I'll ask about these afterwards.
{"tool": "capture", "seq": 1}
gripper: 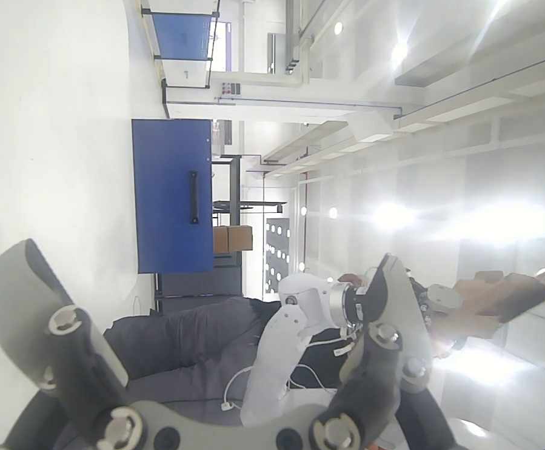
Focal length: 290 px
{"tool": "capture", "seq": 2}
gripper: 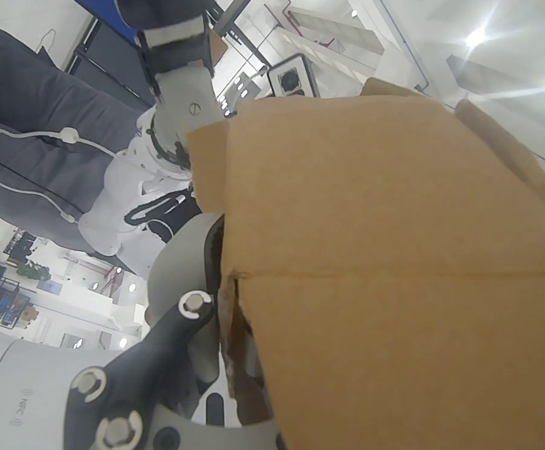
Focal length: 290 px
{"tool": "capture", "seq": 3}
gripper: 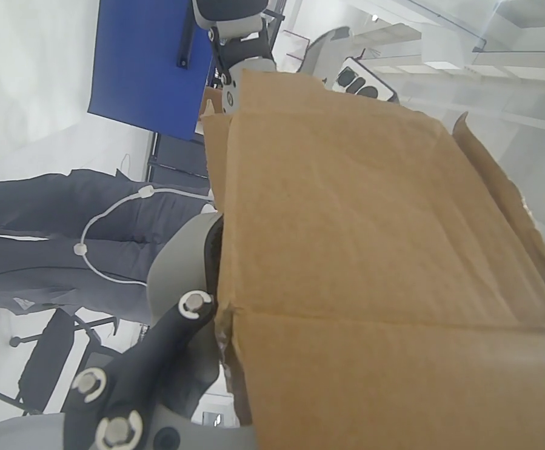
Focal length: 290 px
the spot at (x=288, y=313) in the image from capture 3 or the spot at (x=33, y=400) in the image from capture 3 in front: The spot at (x=288, y=313) in the image from capture 3.
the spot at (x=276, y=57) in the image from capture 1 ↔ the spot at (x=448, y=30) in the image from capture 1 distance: 3.3 metres.
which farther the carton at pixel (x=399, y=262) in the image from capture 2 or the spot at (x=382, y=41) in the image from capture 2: The spot at (x=382, y=41) in the image from capture 2.
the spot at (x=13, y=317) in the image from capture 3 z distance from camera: 1.5 metres.
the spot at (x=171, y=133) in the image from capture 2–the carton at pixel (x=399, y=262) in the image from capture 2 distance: 0.2 metres.
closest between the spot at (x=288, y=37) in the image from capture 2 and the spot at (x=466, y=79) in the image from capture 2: The spot at (x=466, y=79) in the image from capture 2.
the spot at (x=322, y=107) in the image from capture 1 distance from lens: 6.2 metres.
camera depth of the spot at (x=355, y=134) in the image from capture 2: 0.1 metres.
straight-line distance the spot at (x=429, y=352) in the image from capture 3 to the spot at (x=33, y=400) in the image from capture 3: 1.6 metres.
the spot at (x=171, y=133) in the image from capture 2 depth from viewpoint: 0.2 metres.
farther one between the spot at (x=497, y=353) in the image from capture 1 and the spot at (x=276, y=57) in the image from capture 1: The spot at (x=276, y=57) in the image from capture 1.
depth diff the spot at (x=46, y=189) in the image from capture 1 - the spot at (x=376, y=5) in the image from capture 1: -5.1 metres.
